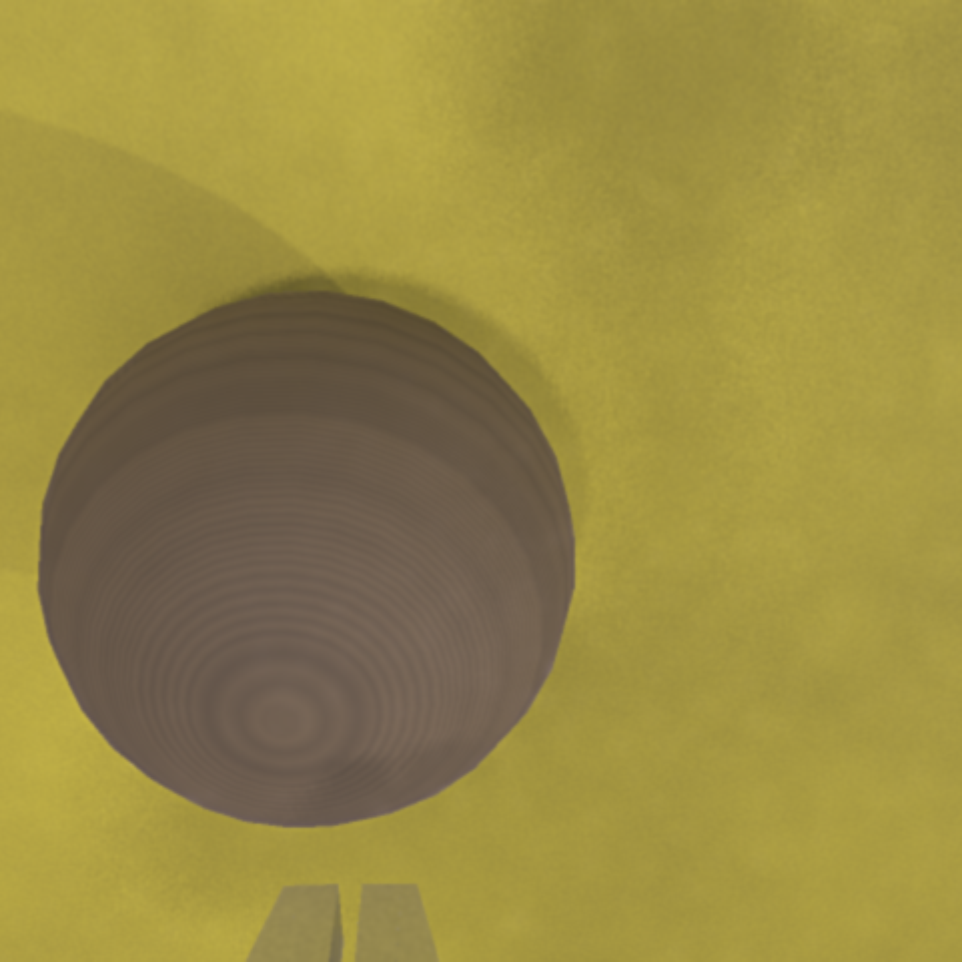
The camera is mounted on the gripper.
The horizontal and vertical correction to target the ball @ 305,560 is 1 cm left and 2 cm up.
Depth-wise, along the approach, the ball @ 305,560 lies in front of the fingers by 3 cm.
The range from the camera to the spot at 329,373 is 14 cm.
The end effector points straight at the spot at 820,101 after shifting 6 cm right and 5 cm up.
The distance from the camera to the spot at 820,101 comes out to 17 cm.
